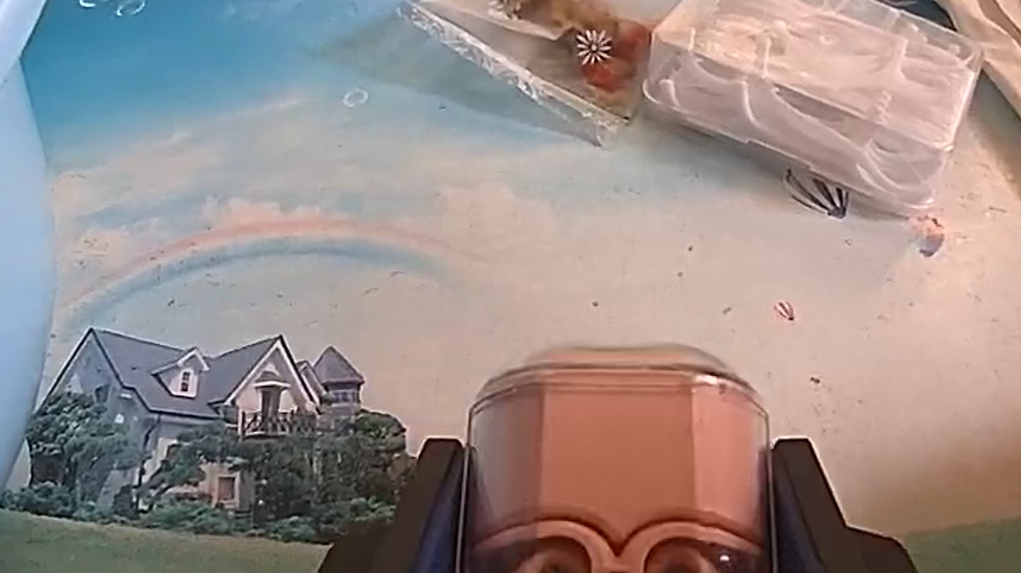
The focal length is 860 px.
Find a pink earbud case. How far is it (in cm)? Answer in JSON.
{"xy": [616, 528], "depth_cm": 9.9}
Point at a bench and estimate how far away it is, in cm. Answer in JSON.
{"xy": [368, 249], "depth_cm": 19.2}
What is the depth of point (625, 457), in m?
0.105
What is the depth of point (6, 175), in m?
0.129
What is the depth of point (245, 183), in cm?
20.4
